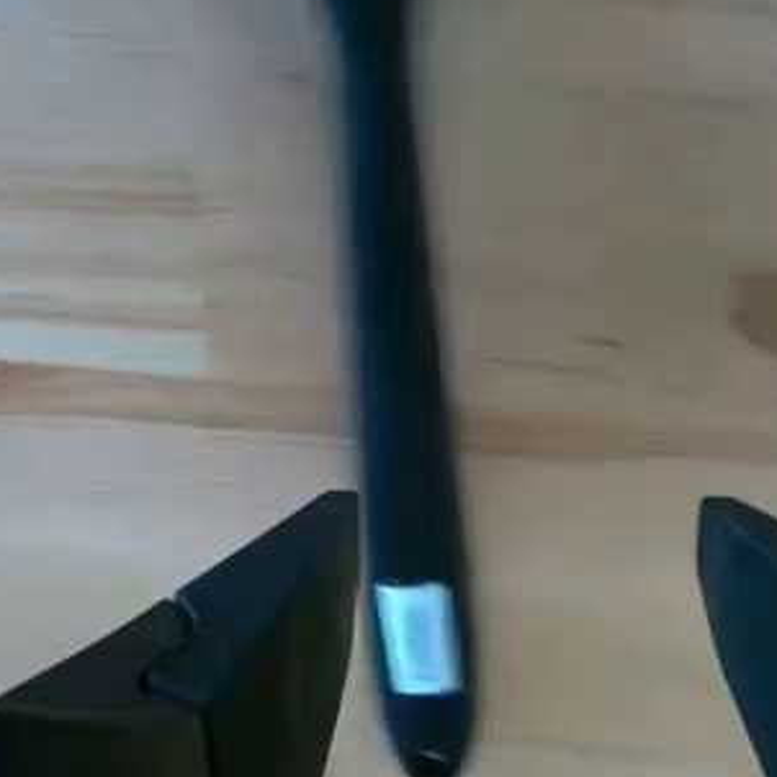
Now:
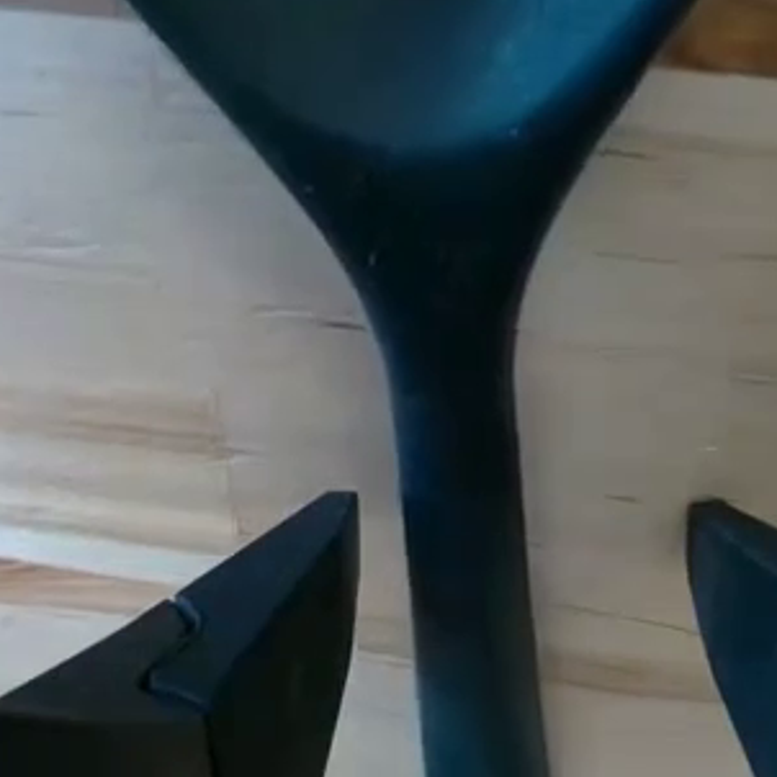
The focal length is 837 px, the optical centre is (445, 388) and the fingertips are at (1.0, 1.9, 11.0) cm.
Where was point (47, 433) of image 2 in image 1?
[50, 208]
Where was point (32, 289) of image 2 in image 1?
[50, 72]
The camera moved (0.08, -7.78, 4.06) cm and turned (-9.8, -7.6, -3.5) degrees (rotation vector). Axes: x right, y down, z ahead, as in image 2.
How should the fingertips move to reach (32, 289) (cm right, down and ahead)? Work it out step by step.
In image 1: (50, 72)
Lens distortion: small
With the camera's turn undone = (50, 72) rotated by (9.8, 7.6, 3.5) degrees = (176, -104)
Parallax in y = -104 - 289 = -393 px
Pixels from centre = -104 - 388 = -492 px
Depth = (focal length * move down - pixels from centre * move ahead) / parallax = (837 * (-7.78) - (-492) * 4.06) / (-393) = (-6511.86 - (-1997.52)) / (-393) = -4514.34 / (-393) = 11.5 cm
Right of the camera = (x - centre x) * depth / focal length = (32 - 445) * 11.5 / 837 = -5.7 cm
Down from the camera = (y - centre y) * depth / focal length = (289 - 388) * 11.5 / 837 = -1.4 cm
From the fingertips = (right, down, depth) - fingertips = (-5.7, -1.4, 11.5) - (1.0, 1.9, 11.0) = (-6.7, -3.3, 0.5) cm
Between the fingers? no
